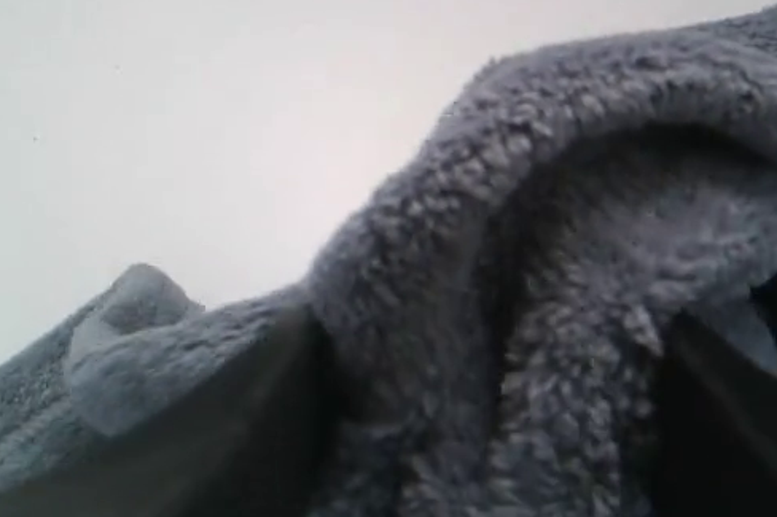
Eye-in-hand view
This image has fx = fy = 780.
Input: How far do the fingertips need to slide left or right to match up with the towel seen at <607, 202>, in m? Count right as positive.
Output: +0.016
